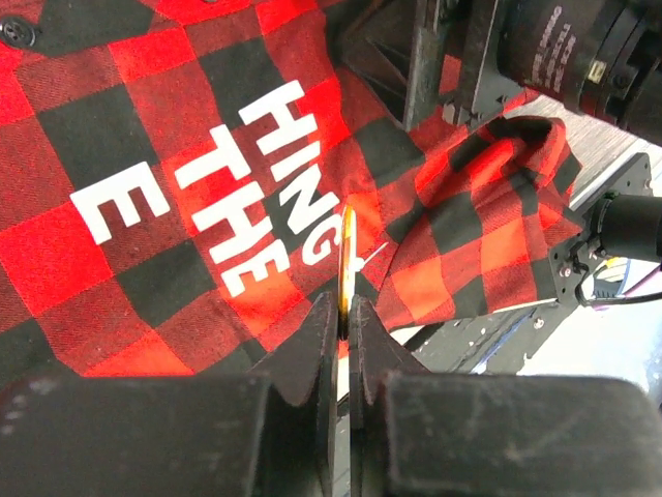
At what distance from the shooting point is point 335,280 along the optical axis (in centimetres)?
28.4

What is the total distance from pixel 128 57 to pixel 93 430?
0.210 meters

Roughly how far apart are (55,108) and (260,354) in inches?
6.19

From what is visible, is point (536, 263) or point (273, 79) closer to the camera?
point (273, 79)

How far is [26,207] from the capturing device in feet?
0.627

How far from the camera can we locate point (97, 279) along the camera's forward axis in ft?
0.688

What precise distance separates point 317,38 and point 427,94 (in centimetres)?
7.6

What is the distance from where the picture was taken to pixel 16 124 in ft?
0.609

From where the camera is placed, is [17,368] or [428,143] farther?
[428,143]

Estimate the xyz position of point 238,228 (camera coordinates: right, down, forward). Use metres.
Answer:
(-0.049, -0.011, 0.242)

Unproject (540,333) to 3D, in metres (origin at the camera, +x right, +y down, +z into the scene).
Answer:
(0.201, 0.082, 0.419)

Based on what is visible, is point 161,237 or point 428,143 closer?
point 161,237

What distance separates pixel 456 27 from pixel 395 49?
0.120 ft

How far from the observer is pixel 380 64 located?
227 mm

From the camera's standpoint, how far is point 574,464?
0.030 m

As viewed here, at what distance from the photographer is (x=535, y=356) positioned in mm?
423

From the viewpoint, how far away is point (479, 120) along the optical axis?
210 mm

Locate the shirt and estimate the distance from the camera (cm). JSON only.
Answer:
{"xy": [35, 208], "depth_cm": 19.3}

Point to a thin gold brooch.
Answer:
(348, 244)
